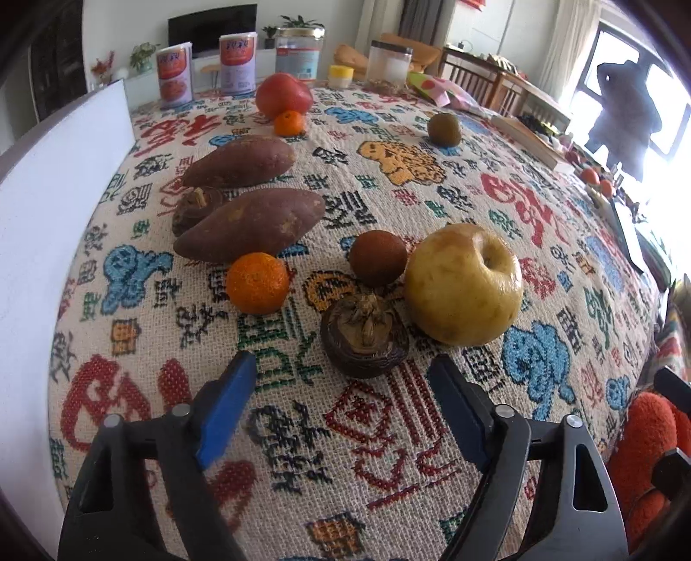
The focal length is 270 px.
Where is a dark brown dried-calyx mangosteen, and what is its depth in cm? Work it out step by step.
Pixel: (363, 332)
Edge pixels: (342, 297), (383, 373)
Apparent size = √((383 - 342)² + (373 - 297)²) = 86 px
True size ≈ 3.9 cm
Depth = focal length · true size / apparent size = 270 · 3.9 / 86 = 12.2 cm
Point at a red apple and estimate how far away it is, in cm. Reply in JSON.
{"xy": [281, 92], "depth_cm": 23.0}
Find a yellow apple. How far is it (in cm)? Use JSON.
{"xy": [464, 283], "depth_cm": 10.4}
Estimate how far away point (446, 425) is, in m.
0.112
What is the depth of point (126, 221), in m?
0.159
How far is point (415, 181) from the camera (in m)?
0.231
